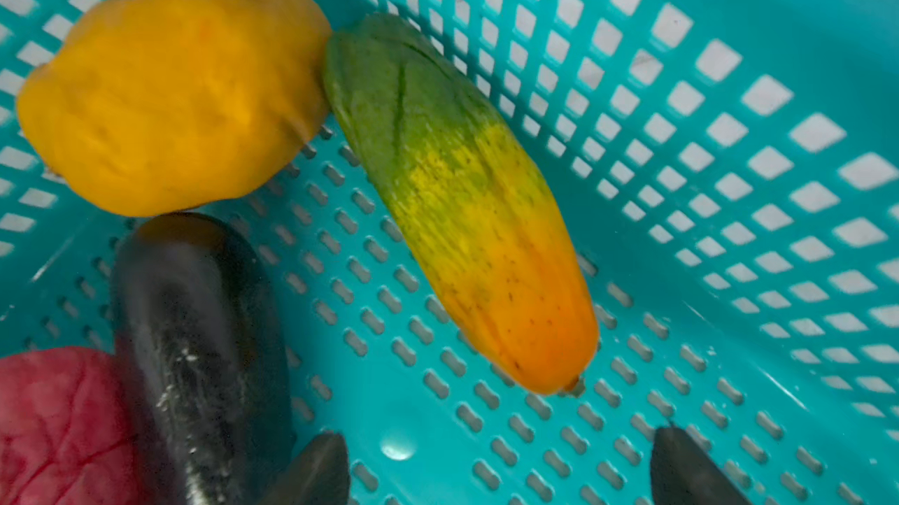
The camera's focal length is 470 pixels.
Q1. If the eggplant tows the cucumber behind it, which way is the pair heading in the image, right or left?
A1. left

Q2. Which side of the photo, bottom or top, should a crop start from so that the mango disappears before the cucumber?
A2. top

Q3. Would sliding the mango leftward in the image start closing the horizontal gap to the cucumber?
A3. no

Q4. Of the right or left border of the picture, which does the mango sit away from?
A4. right

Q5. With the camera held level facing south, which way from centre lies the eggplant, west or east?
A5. east

